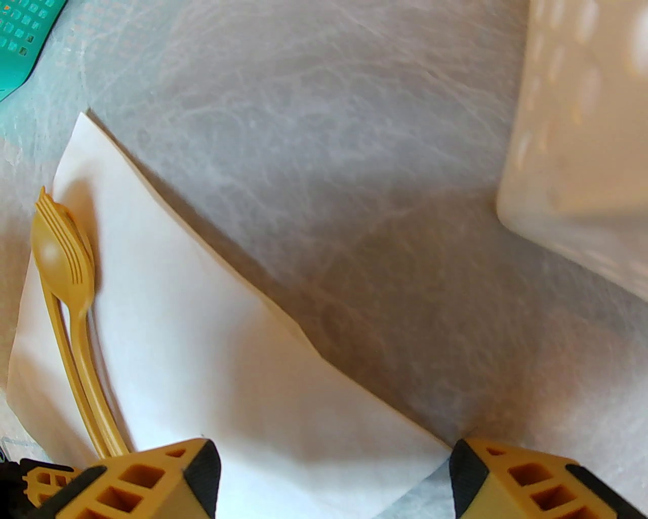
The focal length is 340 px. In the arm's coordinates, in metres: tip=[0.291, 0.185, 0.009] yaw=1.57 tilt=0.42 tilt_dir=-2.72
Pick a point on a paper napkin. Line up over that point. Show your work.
Paper napkin: at (203, 345)
Where the gripper would land: (340, 435)
Gap right in the image: about -0.045 m
Gap up in the image: about 0.026 m
Image right, in the arm's axes = (cos(yaw), sin(yaw)) = (cos(1.57), sin(1.57)) = (0.001, 1.000)
Image up, in the arm's axes = (-sin(yaw), cos(yaw)) = (-1.000, 0.001)
Move = gap right * image right + gap up * image up = -0.045 * (0.001, 1.000) + 0.026 * (-1.000, 0.001) = (-0.026, -0.045) m
Target = tip + move = (0.291, 0.185) + (-0.026, -0.045) = (0.265, 0.140) m
Distance to move = sqrt((-0.026)^2 + (-0.045)^2) = 0.052 m
Lined up to begin with (within 0.02 m)? 0.052 >= 0.02, so no
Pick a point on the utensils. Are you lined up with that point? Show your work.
Utensils: at (66, 273)
Where the gripper would land: (340, 435)
Gap right in the image: about -0.105 m
Gap up in the image: about 0.050 m
Image right, in the arm's axes = (cos(yaw), sin(yaw)) = (cos(1.57), sin(1.57)) = (0.001, 1.000)
Image up, in the arm's axes = (-sin(yaw), cos(yaw)) = (-1.000, 0.001)
Move = gap right * image right + gap up * image up = -0.105 * (0.001, 1.000) + 0.050 * (-1.000, 0.001) = (-0.050, -0.105) m
Target = tip + move = (0.291, 0.185) + (-0.050, -0.105) = (0.241, 0.080) m
Distance to move = sqrt((-0.050)^2 + (-0.105)^2) = 0.116 m
Lined up (within 0.02 m)? 0.116 >= 0.02, so no
